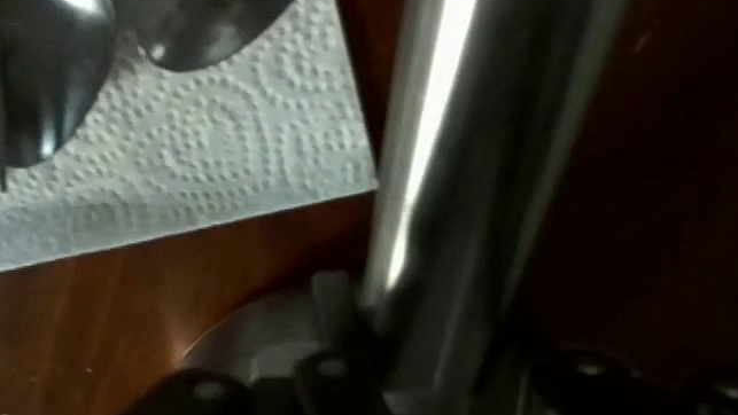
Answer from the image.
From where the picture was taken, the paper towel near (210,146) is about 22.7 centimetres away.
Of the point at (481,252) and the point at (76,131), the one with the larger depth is the point at (76,131).
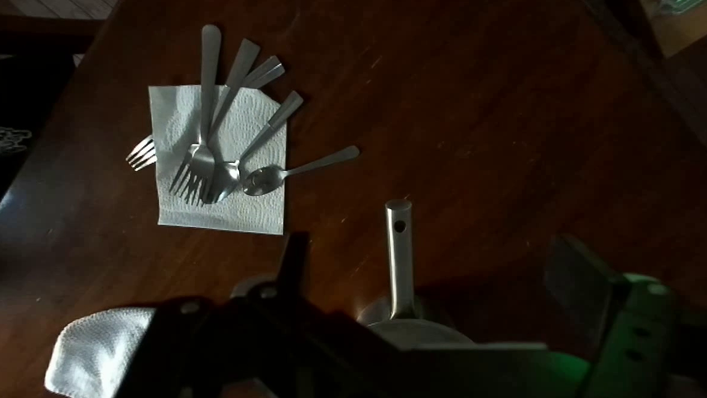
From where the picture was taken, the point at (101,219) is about 52.7 centimetres away.
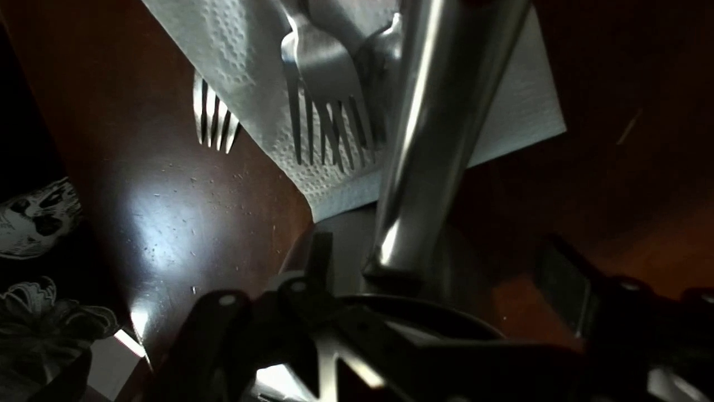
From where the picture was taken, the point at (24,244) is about 30.5 centimetres away.
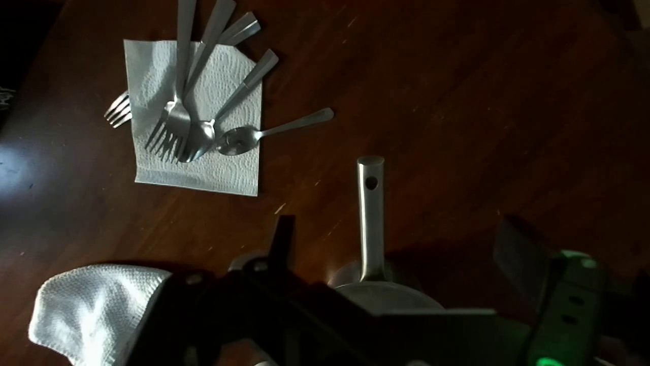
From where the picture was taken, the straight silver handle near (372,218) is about 36.2 centimetres away.
